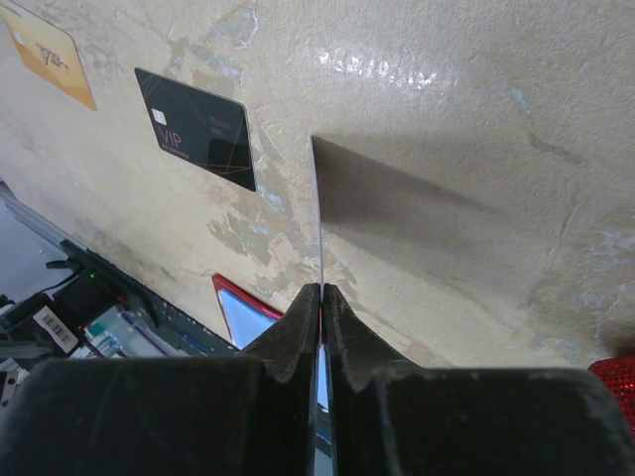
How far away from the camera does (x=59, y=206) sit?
497mm

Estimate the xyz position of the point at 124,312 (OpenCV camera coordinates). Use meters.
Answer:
(-0.324, 0.111, 0.624)

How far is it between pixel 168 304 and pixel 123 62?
31.3cm

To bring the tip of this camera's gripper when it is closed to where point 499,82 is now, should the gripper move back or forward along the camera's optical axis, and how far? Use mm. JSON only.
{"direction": "back", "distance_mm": 32}

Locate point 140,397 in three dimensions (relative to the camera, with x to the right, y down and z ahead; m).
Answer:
(-0.015, 0.013, 0.032)

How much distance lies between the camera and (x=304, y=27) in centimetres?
14.4

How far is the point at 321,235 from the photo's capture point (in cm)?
21.3

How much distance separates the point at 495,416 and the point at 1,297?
83.0 cm

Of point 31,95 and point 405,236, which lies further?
point 31,95

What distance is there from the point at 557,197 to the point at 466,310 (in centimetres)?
7.4

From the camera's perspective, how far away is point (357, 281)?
0.220 metres

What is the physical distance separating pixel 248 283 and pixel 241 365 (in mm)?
278

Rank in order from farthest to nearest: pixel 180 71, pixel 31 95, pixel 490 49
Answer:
pixel 31 95
pixel 180 71
pixel 490 49

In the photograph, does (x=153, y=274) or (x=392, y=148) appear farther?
(x=153, y=274)

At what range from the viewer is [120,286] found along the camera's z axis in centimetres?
51.2

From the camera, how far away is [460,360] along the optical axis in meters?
0.211

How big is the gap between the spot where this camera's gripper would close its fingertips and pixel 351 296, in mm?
87

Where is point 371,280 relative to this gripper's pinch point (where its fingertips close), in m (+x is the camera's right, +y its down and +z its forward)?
(0.026, 0.002, 0.063)

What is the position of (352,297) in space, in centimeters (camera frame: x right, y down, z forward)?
(1.6, 3.2, 23.3)

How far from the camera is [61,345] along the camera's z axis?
0.478 metres

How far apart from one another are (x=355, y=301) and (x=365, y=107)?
0.400 feet

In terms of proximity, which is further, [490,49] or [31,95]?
[31,95]

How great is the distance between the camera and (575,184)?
12.2 centimetres

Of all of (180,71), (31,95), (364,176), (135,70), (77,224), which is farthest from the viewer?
(77,224)

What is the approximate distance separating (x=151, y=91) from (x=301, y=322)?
0.191 metres

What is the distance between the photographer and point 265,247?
256 millimetres

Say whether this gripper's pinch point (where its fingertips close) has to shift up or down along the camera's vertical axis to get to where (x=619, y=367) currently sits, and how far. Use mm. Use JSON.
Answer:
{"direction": "down", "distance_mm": 25}
